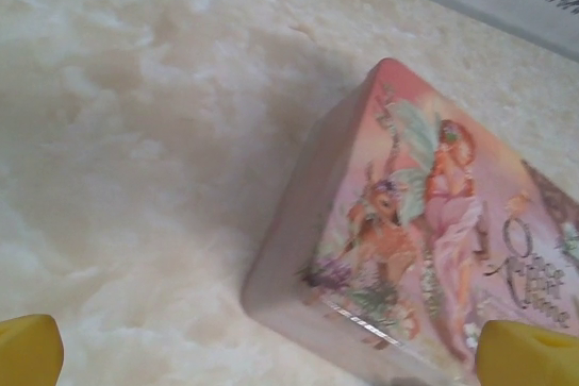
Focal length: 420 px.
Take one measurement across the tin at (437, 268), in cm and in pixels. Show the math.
Physical size ≈ 19.5 cm
Edges: (352, 375), (523, 160)
Size in pixels = √((523 − 352)² + (375 − 160)²) = 275 px
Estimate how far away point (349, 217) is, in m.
0.212
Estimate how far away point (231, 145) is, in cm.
29.9
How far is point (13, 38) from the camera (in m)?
0.256
